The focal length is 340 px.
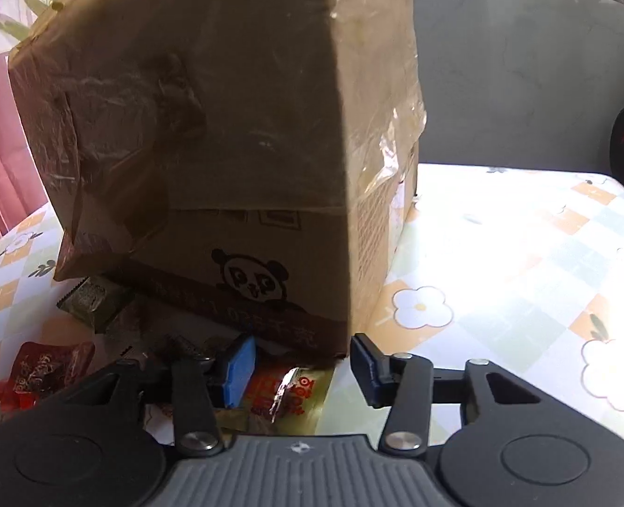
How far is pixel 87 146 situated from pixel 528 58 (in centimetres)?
159.8

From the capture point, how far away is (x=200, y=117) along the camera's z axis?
128 mm

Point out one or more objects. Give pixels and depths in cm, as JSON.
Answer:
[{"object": "orange snack packet", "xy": [284, 391], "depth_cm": 16.5}, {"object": "red packet", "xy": [44, 372], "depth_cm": 17.4}]

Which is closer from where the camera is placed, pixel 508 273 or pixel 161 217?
pixel 161 217

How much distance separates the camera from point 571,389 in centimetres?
14.5

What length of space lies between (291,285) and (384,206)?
0.224ft

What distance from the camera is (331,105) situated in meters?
0.108

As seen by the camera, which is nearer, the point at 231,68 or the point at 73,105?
the point at 231,68

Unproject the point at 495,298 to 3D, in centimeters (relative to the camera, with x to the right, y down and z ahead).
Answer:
(12.6, 3.0, 21.3)

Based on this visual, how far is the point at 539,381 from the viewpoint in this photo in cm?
15.5

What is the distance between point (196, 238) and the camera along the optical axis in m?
0.178

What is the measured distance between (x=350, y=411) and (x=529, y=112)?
159.7 cm

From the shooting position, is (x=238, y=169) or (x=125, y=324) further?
(x=125, y=324)

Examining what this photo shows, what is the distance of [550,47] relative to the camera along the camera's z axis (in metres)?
1.035

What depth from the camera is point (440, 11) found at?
106.6cm

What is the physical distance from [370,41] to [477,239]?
203 mm

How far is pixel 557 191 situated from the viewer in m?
0.328

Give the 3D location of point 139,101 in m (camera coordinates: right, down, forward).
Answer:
(-0.079, -0.070, 0.135)
